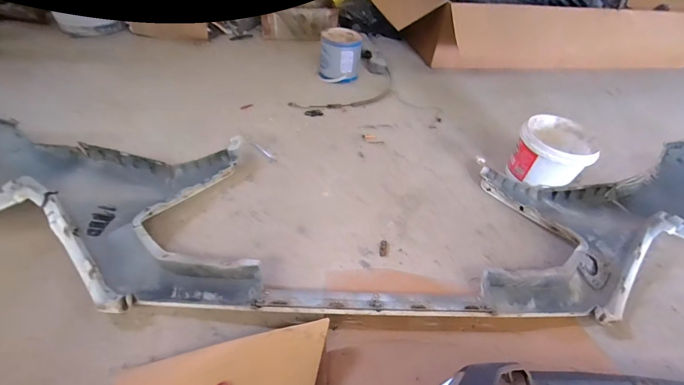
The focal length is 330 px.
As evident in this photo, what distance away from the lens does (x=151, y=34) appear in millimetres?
1478

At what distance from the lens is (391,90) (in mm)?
1206

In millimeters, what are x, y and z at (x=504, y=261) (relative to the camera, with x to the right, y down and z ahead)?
(375, 158, 752)

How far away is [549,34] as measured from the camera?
1246 mm

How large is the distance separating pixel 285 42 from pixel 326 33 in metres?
0.40

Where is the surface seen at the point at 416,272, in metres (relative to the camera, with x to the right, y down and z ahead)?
(0.162, 0.173, 0.706)

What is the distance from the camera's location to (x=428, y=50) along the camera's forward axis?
1.45 meters

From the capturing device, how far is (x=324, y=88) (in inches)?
47.74

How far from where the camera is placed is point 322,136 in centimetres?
100.6

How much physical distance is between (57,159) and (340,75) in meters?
0.90

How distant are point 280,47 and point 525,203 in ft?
4.02

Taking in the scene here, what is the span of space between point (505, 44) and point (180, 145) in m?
1.28

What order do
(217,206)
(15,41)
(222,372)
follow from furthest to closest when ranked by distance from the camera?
(15,41) > (217,206) > (222,372)

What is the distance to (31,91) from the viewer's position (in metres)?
1.08

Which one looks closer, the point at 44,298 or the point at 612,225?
the point at 44,298

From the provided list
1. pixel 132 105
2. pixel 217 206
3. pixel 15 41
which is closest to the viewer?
pixel 217 206

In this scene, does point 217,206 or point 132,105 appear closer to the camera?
point 217,206

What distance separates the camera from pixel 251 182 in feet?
2.76

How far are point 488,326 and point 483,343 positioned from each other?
43 mm

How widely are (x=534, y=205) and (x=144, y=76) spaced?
141.1cm

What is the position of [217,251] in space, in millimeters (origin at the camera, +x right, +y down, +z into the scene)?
(-266, 126, 697)

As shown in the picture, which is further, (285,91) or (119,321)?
(285,91)

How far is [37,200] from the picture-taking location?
24.59 inches
